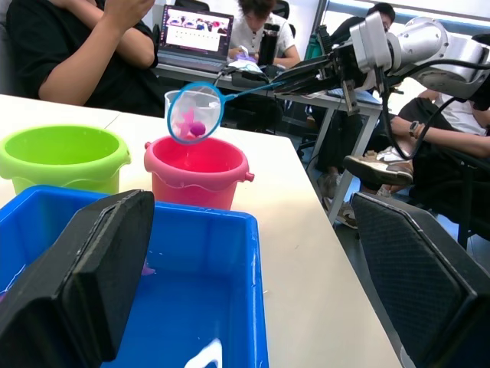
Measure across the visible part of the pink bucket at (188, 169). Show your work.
True size ≈ 11.6 cm
Edges: (144, 164), (253, 177)
Apparent size = √((253 − 144)² + (177 − 164)²) = 110 px
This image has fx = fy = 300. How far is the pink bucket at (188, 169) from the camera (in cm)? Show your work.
Distance = focal length × true size ÷ apparent size = 300 × 11.6 ÷ 110 = 31.6 cm
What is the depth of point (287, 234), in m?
0.391
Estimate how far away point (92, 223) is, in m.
0.068
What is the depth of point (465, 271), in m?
0.059
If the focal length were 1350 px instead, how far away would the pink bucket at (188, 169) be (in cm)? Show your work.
Distance = focal length × true size ÷ apparent size = 1350 × 11.6 ÷ 110 = 142.4 cm
